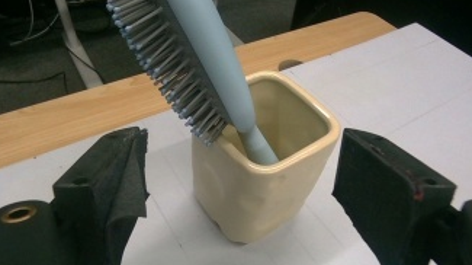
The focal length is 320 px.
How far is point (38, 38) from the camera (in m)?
1.55
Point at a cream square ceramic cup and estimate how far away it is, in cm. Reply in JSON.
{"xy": [251, 195], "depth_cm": 20.1}
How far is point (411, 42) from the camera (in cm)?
49.1
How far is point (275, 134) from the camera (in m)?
0.27
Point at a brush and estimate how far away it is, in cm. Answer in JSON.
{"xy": [170, 25], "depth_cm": 12.9}
